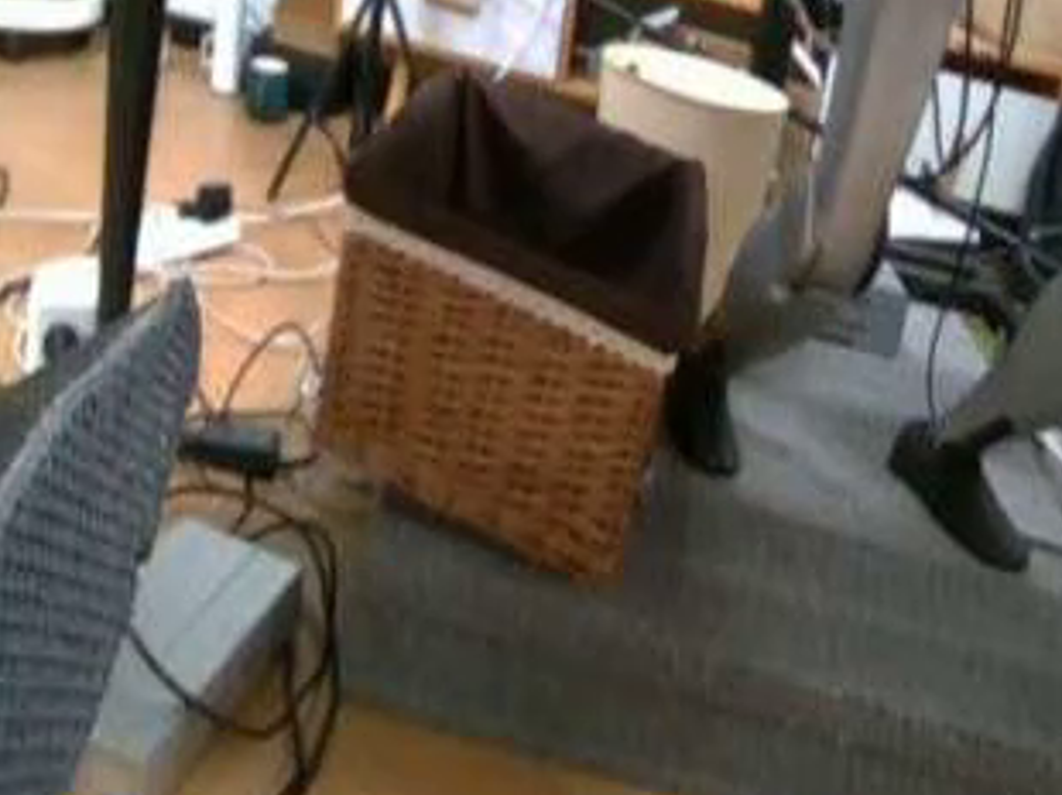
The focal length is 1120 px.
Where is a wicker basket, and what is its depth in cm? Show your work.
Location: (495, 402)
Edges: (333, 331), (643, 477)
Size in the image = √((643 − 333)² + (477 − 331)²) = 343 px
Actual size ≈ 29.3 cm
Depth = focal length × actual size / size in the image = 1120 × 29.3 / 343 = 95.7 cm
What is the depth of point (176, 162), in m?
2.064
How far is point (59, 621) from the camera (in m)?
0.086
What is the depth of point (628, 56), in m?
1.466
